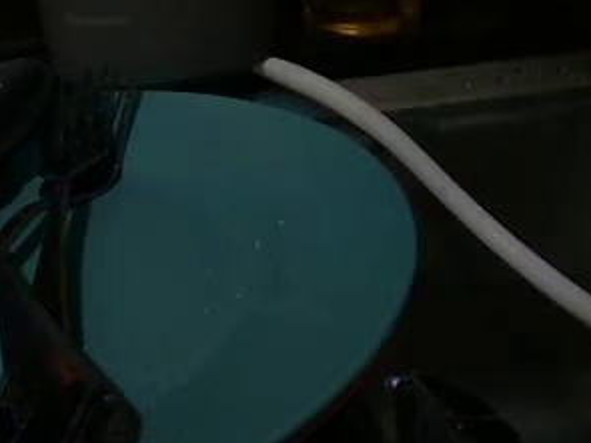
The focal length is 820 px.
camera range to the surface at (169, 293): 20.6 cm
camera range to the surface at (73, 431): 8.8 cm
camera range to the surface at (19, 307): 18.2 cm
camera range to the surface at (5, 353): 17.1 cm
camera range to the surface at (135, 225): 24.0 cm
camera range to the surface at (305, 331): 16.9 cm
